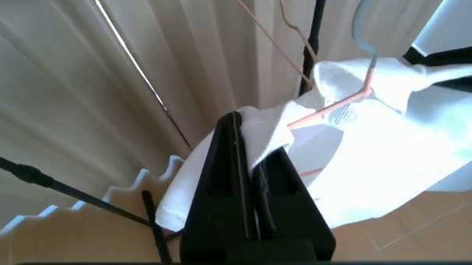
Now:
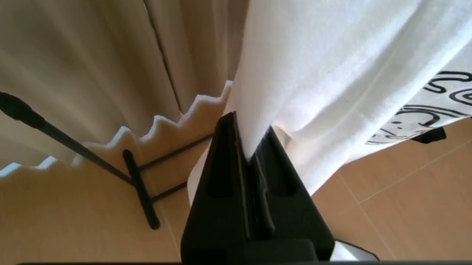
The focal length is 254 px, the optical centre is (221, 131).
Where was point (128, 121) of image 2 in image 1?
[143, 163]
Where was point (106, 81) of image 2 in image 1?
[121, 133]
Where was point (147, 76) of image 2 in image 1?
[158, 126]
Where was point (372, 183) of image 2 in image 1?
[392, 226]
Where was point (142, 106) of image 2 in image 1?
[157, 151]
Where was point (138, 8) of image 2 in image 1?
[140, 75]
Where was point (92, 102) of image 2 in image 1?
[112, 150]
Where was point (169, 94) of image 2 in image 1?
[180, 139]
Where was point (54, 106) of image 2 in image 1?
[80, 156]
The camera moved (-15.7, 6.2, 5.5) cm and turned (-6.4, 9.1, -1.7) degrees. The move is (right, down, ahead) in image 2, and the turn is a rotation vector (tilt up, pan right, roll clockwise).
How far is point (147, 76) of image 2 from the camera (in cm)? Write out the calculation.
In image 1: (158, 126)
Lens distortion: small
With the camera's turn undone = (158, 126) rotated by (6.4, -9.1, 1.7) degrees = (113, 94)
Disparity in x = 113 - 147 = -34 px
Pixels from centre = 113 - 221 = -108 px
Depth = (focal length × move right - pixels from centre × move ahead) / disparity = (254 × (-15.7) - (-108) × 5.5) / (-34) = (-3987.8 - (-594)) / (-34) = -3393.8 / (-34) = 99.8 cm
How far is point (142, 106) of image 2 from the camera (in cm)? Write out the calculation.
In image 1: (157, 151)
Lens distortion: small
With the camera's turn undone = (157, 151) rotated by (6.4, -9.1, 1.7) degrees = (112, 120)
Disparity in x = 112 - 142 = -30 px
Pixels from centre = 112 - 221 = -109 px
Depth = (focal length × move right - pixels from centre × move ahead) / disparity = (254 × (-15.7) - (-109) × 5.5) / (-30) = (-3987.8 - (-599.5)) / (-30) = -3388.3 / (-30) = 112.9 cm
